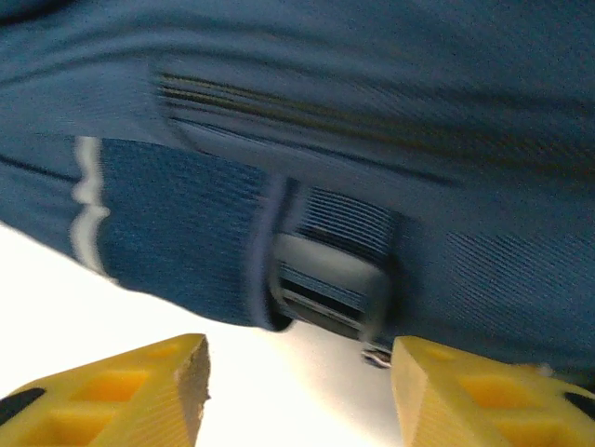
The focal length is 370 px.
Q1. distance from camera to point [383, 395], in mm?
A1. roughly 151 mm

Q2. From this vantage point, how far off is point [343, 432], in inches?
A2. roughly 5.9 in

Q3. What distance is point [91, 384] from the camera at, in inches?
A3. roughly 2.7 in

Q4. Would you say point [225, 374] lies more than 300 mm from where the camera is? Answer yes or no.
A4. no

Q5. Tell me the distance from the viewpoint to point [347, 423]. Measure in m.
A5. roughly 0.150 m

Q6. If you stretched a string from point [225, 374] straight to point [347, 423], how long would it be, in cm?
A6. roughly 6.1 cm

